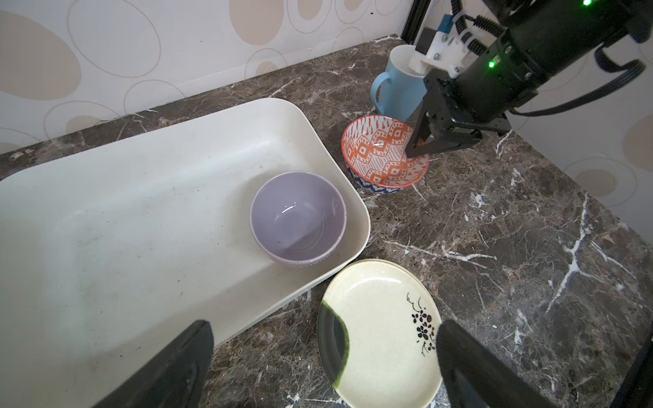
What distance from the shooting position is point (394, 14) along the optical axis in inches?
23.24

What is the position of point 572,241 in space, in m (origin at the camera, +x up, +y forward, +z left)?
(-0.059, 0.375, -0.405)

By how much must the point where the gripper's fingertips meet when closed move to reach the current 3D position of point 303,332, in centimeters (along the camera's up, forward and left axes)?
(-9.4, 18.2, 2.5)

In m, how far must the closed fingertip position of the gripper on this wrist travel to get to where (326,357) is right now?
0.188

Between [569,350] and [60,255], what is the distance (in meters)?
0.656

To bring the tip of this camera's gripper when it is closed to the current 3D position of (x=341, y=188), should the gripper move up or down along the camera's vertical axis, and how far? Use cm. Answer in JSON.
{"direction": "up", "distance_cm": 6.9}

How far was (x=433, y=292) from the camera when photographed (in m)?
0.314

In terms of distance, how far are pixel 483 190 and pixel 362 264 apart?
0.272 metres

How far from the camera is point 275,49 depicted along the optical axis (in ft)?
1.595

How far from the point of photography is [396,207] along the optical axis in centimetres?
36.9

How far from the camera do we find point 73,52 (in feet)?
1.063

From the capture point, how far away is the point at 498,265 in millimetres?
342

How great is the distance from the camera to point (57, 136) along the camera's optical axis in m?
0.376

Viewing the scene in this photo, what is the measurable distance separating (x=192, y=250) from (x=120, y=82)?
302 millimetres

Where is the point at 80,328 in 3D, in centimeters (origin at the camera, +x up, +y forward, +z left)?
(-12.9, 25.2, 26.9)

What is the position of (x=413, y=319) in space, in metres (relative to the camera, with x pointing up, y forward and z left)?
(-0.136, 0.288, -0.110)

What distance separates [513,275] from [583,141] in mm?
336

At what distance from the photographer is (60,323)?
0.253 m

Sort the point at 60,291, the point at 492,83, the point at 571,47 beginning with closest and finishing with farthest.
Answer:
the point at 571,47, the point at 492,83, the point at 60,291

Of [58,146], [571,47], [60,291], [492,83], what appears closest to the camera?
[571,47]

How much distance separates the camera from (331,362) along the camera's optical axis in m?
0.248

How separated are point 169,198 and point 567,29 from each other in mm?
448

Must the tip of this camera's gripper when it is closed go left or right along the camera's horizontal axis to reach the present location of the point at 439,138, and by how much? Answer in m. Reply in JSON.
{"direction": "right", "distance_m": 0.122}

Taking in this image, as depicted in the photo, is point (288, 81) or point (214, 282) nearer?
point (214, 282)

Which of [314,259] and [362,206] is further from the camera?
[362,206]

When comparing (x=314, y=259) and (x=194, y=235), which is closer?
(x=314, y=259)

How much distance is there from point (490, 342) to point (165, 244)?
437 mm
